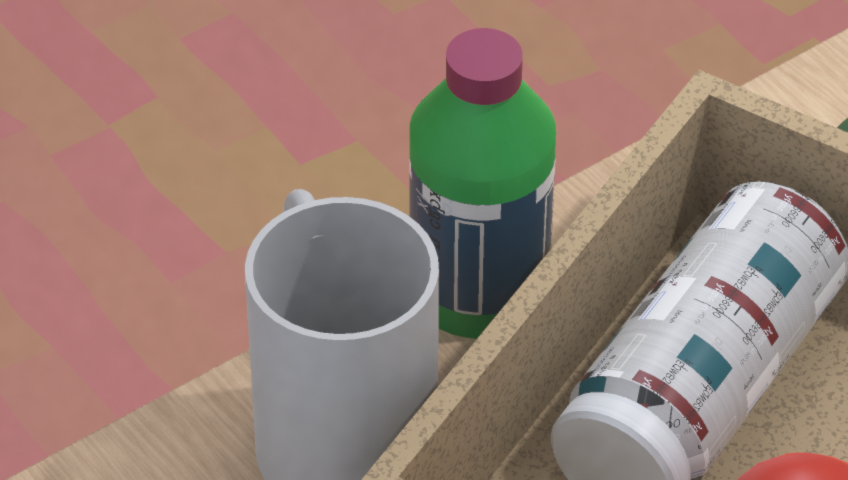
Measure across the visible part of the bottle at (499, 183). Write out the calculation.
Physical size ≈ 5.8 cm
Edge pixels: (409, 183), (553, 183)
Size in pixels = 553 - 409 = 144 px
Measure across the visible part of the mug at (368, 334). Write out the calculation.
Physical size ≈ 7.2 cm
Edge pixels: (249, 334), (437, 334)
Size in pixels = 437 - 249 = 188 px
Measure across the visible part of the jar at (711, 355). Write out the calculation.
Physical size ≈ 5.9 cm
Edge pixels: (641, 303), (762, 393)
Size in pixels = √((762 - 641)² + (393 - 303)²) = 151 px
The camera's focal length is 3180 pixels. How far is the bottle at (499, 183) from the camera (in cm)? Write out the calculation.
Distance from the camera = focal length · physical size / size in pixels = 3180 · 5.8 / 144 = 128.1 cm
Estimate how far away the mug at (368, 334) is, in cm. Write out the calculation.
Distance from the camera = focal length · physical size / size in pixels = 3180 · 7.2 / 188 = 121.8 cm
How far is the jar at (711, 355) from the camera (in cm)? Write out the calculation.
Distance from the camera = focal length · physical size / size in pixels = 3180 · 5.9 / 151 = 124.3 cm
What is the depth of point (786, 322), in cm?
126.5
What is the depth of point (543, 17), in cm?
234.4
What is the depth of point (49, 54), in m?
2.316
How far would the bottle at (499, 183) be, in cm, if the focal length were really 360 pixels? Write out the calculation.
Distance from the camera = focal length · physical size / size in pixels = 360 · 5.8 / 144 = 14.5 cm
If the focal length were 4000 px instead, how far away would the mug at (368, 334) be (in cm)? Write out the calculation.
Distance from the camera = focal length · physical size / size in pixels = 4000 · 7.2 / 188 = 153.2 cm
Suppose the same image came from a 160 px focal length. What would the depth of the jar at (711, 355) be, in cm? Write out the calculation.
Distance from the camera = focal length · physical size / size in pixels = 160 · 5.9 / 151 = 6.3 cm
